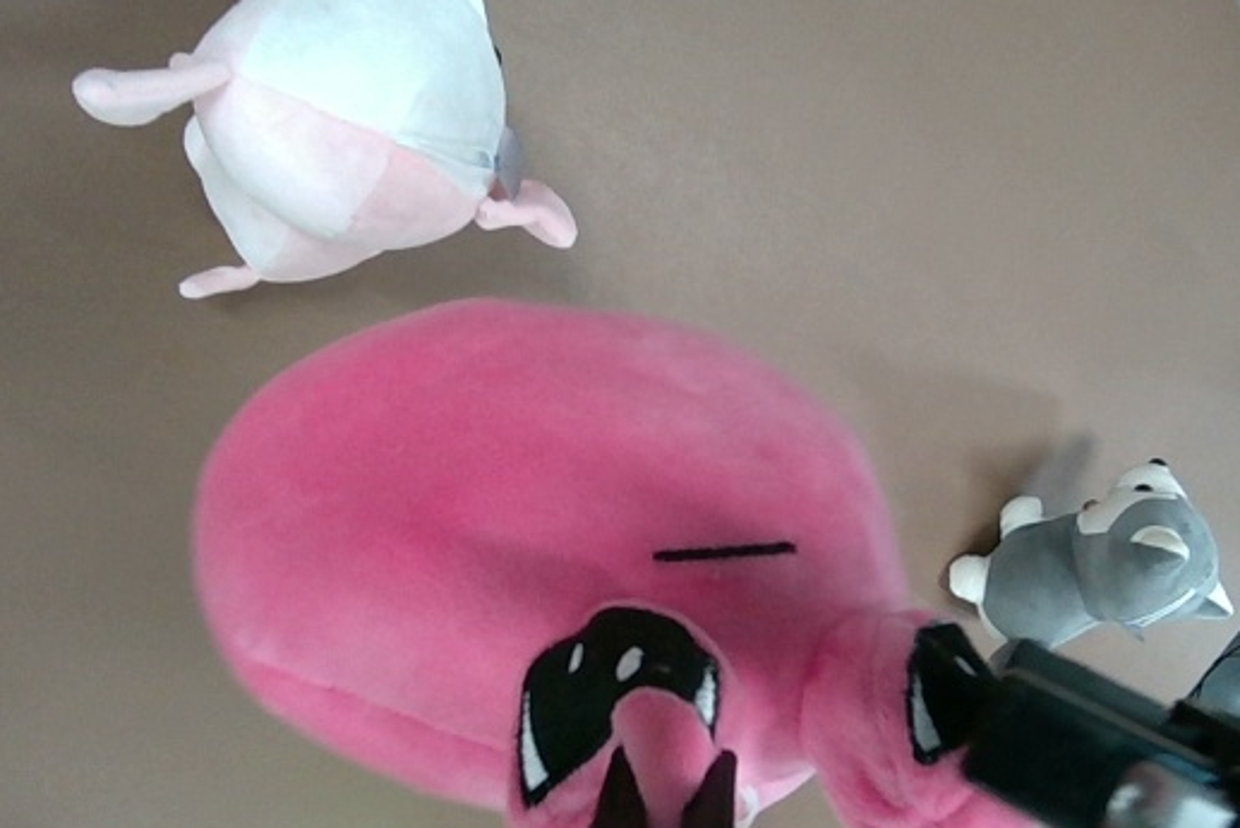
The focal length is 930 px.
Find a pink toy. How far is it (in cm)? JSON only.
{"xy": [512, 541], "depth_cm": 20.5}
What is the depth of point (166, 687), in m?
0.517
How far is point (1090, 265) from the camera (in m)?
0.731
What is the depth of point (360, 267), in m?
0.475
